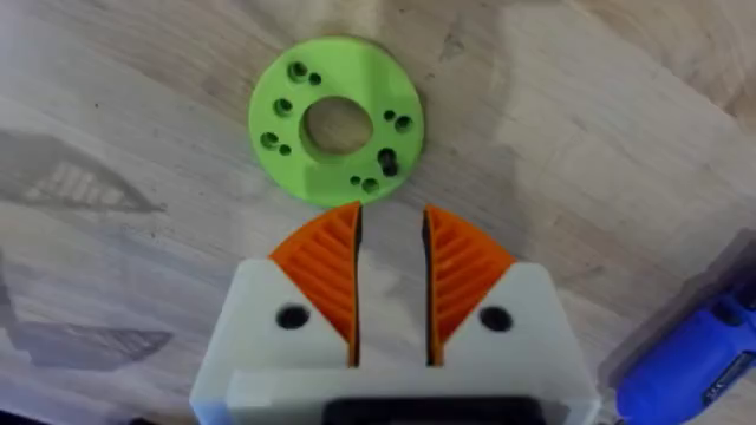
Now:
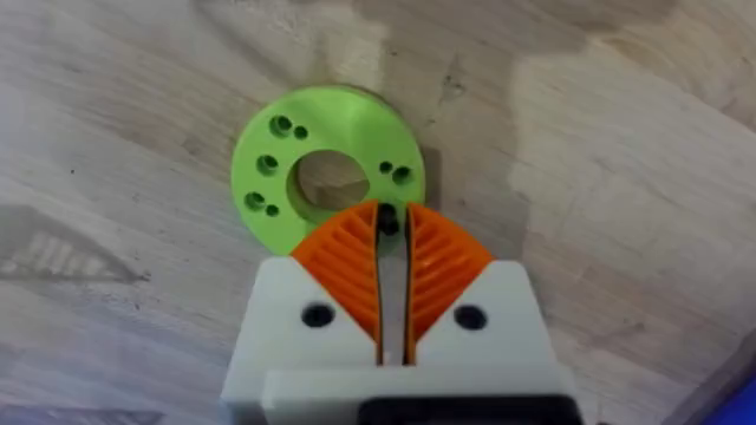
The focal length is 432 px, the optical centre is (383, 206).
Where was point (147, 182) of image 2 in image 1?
[166, 119]
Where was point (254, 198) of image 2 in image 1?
[269, 138]
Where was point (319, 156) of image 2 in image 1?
[330, 102]
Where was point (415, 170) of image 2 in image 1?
[415, 120]
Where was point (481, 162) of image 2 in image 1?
[473, 116]
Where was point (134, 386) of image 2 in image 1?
[146, 308]
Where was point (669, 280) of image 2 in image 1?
[627, 229]
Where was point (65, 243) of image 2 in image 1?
[86, 173]
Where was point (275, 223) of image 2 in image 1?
[287, 162]
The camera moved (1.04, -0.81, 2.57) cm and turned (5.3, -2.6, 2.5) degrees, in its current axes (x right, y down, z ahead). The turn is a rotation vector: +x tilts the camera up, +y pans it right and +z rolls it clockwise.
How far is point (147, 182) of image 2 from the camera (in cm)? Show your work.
Same point in image 1: (166, 119)
Lens distortion: small
With the camera's turn undone = (166, 119) rotated by (-5.3, 2.6, -2.5) degrees = (190, 170)
Disparity in x = 190 - 147 = 43 px
Pixels from centre = 190 - 383 = -193 px
Depth = (focal length * move right - pixels from centre * move ahead) / disparity = (432 * 1.04 - (-193) * 2.57) / 43 = (449.28 - (-496.01)) / 43 = 945.29 / 43 = 22.0 cm
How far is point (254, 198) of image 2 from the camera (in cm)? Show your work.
Same point in image 1: (269, 138)
Lens distortion: small
With the camera's turn undone = (269, 138) rotated by (-5.3, 2.6, -2.5) degrees = (289, 183)
Disparity in x = 289 - 254 = 35 px
Pixels from centre = 289 - 383 = -94 px
Depth = (focal length * move right - pixels from centre * move ahead) / disparity = (432 * 1.04 - (-94) * 2.57) / 35 = (449.28 - (-241.58)) / 35 = 690.86 / 35 = 19.7 cm
